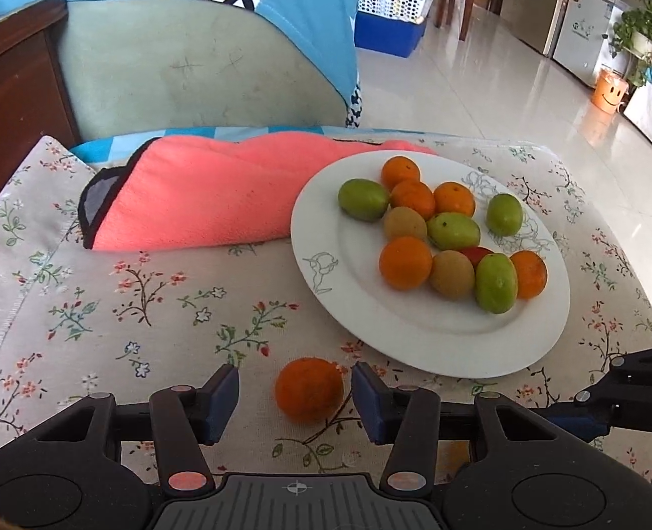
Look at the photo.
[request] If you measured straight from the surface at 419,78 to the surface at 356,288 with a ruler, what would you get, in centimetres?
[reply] 144.2 cm
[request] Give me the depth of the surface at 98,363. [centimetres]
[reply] 17.9 cm
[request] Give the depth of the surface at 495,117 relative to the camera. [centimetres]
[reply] 122.3 cm
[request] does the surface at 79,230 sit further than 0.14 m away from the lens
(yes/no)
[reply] Yes
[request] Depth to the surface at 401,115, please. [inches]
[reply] 44.0 in
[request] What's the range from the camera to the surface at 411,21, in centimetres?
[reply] 137.9 cm
